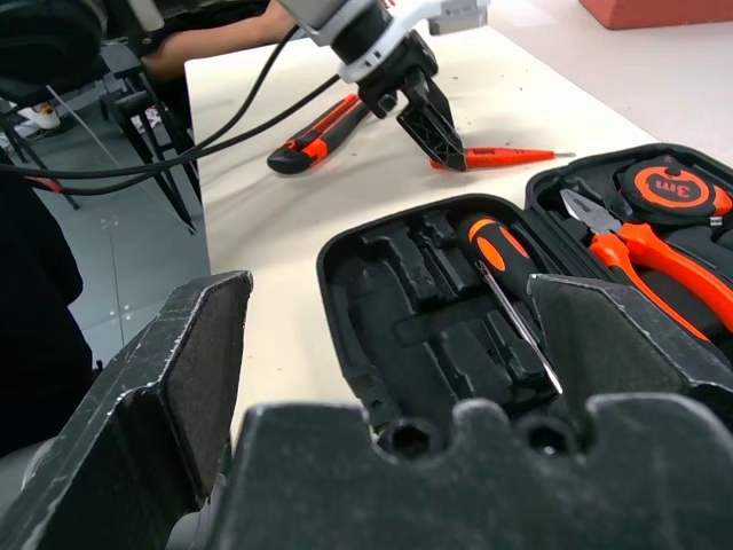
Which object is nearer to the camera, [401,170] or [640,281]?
[640,281]

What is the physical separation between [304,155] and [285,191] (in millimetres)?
37

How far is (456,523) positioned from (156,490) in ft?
0.138

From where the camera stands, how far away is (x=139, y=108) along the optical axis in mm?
925

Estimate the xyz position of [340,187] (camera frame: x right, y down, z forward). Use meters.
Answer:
(-0.019, -0.070, 0.377)

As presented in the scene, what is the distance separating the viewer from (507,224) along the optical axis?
300 millimetres

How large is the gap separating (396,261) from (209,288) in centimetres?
21.4

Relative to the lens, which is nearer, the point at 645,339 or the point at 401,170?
the point at 645,339

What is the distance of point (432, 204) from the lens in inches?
12.00

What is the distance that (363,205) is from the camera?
0.357 meters

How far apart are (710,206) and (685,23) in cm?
38.6

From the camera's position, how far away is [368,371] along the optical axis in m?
0.226

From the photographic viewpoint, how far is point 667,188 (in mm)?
298

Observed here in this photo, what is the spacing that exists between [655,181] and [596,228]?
0.062 metres

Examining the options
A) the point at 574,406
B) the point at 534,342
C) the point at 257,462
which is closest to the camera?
the point at 257,462

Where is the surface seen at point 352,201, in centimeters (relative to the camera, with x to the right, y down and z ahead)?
(-0.9, -5.6, 36.2)

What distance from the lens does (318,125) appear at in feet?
1.363

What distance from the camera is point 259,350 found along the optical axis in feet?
0.890

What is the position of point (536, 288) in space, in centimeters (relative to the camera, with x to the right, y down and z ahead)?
(3.7, 0.4, 9.8)

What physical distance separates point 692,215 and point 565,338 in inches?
10.19

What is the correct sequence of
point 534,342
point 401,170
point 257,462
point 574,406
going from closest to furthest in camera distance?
point 257,462 < point 574,406 < point 534,342 < point 401,170

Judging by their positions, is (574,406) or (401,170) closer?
(574,406)

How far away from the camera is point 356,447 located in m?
0.047
